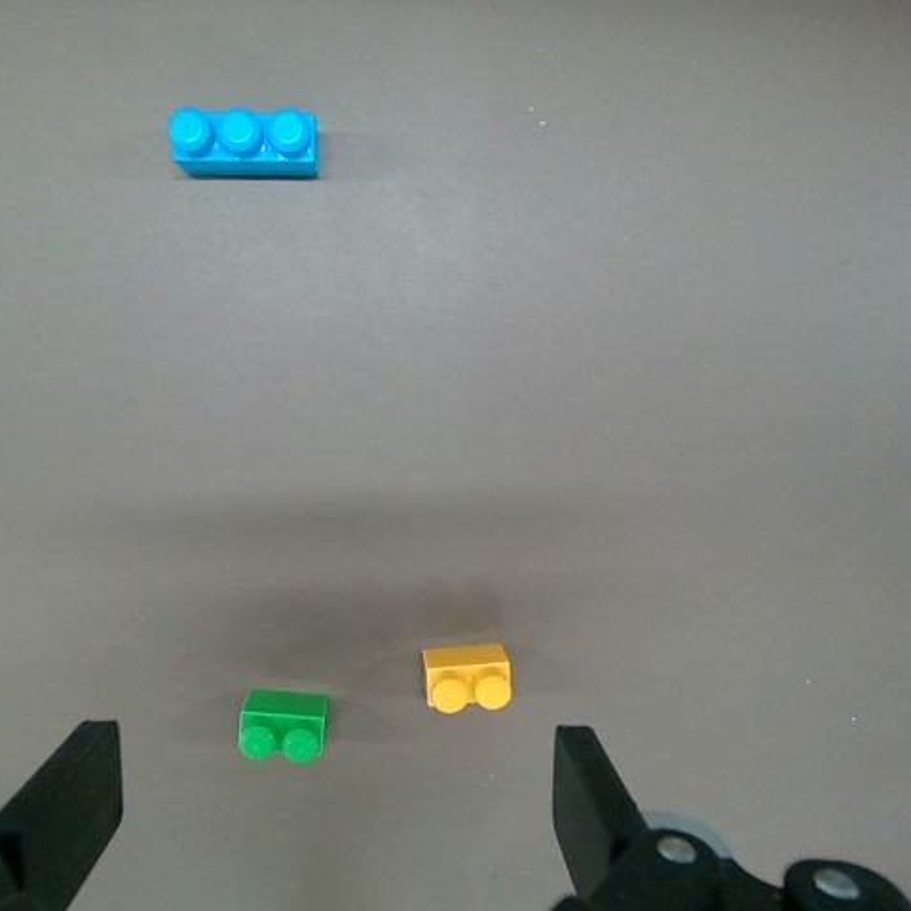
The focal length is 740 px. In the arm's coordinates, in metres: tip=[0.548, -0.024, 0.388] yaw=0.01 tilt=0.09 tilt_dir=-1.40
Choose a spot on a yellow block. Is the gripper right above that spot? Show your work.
Yellow block: pixel (465, 678)
Spot straight below the gripper: (366, 454)
Gap right in the picture ≈ 0.069 m
Gap up in the picture ≈ -0.162 m
Picture right, in the arm's axes = (cos(yaw), sin(yaw)) = (cos(0.01), sin(0.01)) = (1.000, 0.010)
Picture up, in the arm's axes = (-sin(yaw), cos(yaw)) = (-0.010, 1.000)
Move = gap right * picture right + gap up * picture up = 0.069 * (1.000, 0.010) + (-0.162) * (-0.010, 1.000) = (0.071, -0.161) m
New position = tip + move = (0.548, -0.024) + (0.071, -0.161) = (0.619, -0.185) m
Length of the move = sqrt(0.071^2 + (-0.161)^2) = 0.176 m
Lined up (within 0.02 m)? 0.176 >= 0.02, so no
